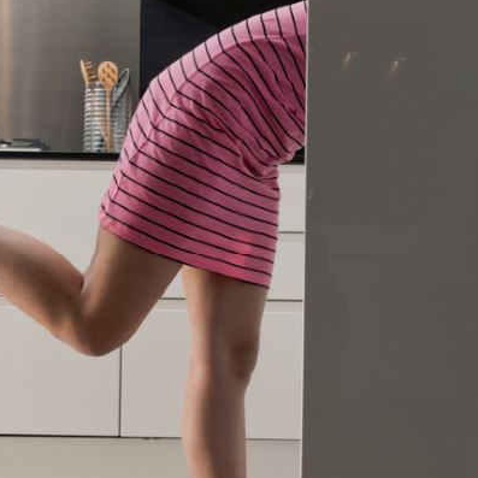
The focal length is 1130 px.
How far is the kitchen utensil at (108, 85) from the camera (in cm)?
336.3
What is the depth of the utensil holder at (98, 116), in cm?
336.1
